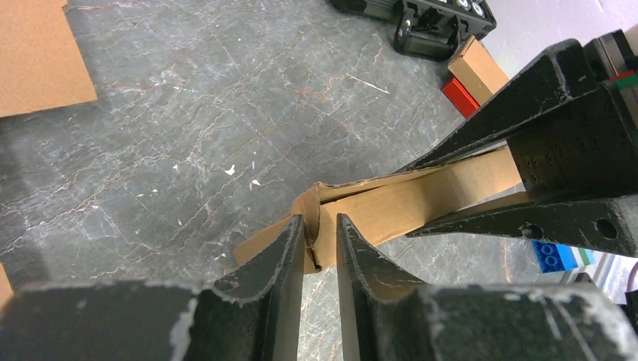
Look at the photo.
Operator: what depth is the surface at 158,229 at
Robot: Along the camera's viewing axis, the surface at 158,229 is 0.249m out.
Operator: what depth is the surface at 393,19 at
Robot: Along the camera's viewing axis, the surface at 393,19 is 0.477m out.
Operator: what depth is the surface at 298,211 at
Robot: Along the camera's viewing axis, the surface at 298,211 is 0.171m out.
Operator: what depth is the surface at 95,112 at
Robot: Along the camera's viewing axis, the surface at 95,112 is 0.256m out.
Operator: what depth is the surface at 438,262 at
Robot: Along the camera's viewing axis, the surface at 438,262 is 0.380m out.
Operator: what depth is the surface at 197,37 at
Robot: Along the camera's viewing axis, the surface at 197,37 is 0.326m out.
